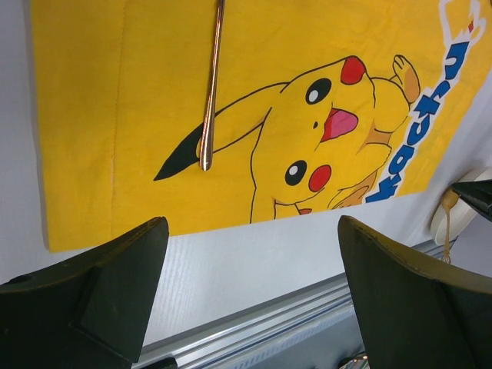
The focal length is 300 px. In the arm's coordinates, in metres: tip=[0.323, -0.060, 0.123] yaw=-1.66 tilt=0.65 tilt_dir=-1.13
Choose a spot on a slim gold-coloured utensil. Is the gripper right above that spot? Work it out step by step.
Slim gold-coloured utensil: pixel (207, 136)
Where the gripper would land: (174, 147)
Error right in the picture ≈ 0.027 m
Error up in the picture ≈ 0.001 m
Picture right, in the arm's axes = (cos(yaw), sin(yaw)) = (cos(-1.66), sin(-1.66)) = (-0.089, -0.996)
Picture up, in the arm's axes = (-sin(yaw), cos(yaw)) = (0.996, -0.089)
Move = error right * picture right + error up * picture up = 0.027 * (-0.089, -0.996) + 0.001 * (0.996, -0.089) = (-0.001, -0.027) m
Goal = tip + move = (0.323, -0.060) + (-0.001, -0.027) = (0.322, -0.087) m
Distance to move = sqrt((-0.001)^2 + (-0.027)^2) = 0.027 m
Lined up (within 0.02 m)? 0.027 >= 0.02, so no
